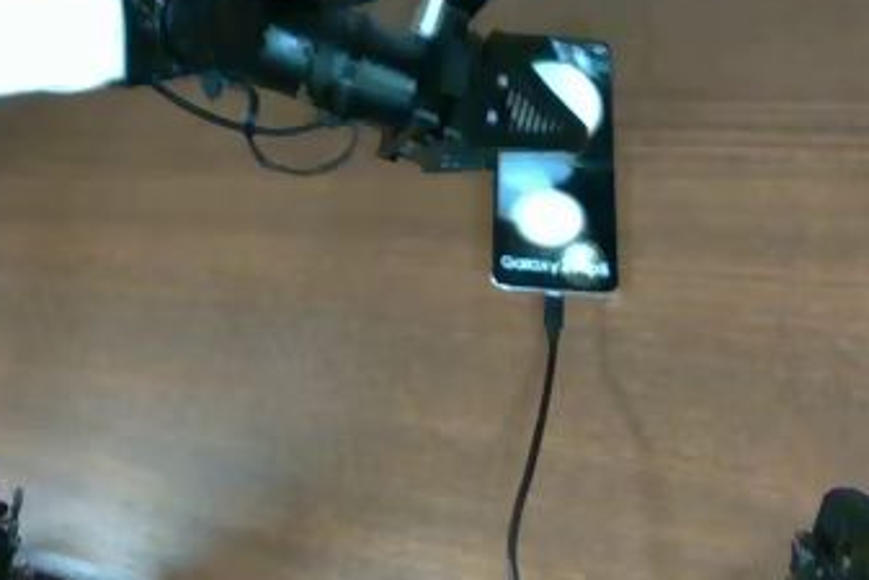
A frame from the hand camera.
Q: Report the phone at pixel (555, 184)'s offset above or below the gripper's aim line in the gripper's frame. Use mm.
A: 113 millimeters down.
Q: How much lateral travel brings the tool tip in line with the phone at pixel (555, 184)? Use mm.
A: 80 millimeters to the right.
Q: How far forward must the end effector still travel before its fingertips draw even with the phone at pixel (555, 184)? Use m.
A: 0.378 meters.
